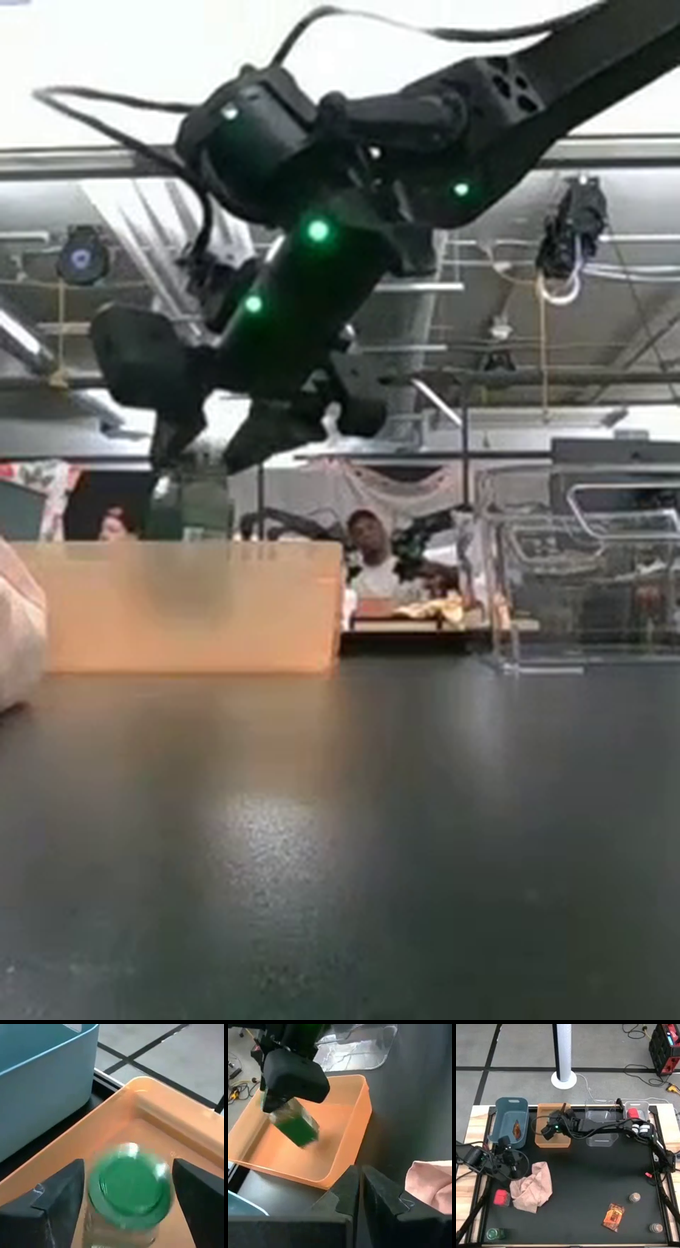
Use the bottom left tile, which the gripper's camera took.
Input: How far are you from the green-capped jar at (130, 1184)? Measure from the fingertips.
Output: 1.2 centimeters.
